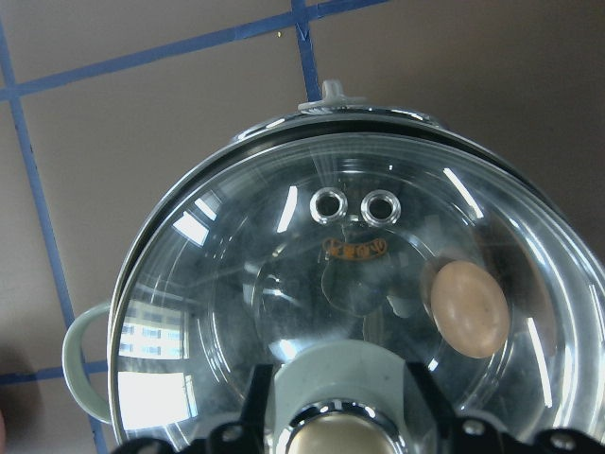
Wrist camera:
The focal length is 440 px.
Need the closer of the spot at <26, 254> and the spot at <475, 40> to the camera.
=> The spot at <475, 40>
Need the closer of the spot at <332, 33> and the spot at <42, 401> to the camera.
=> The spot at <332, 33>
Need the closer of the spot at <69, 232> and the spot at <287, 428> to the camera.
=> The spot at <287, 428>
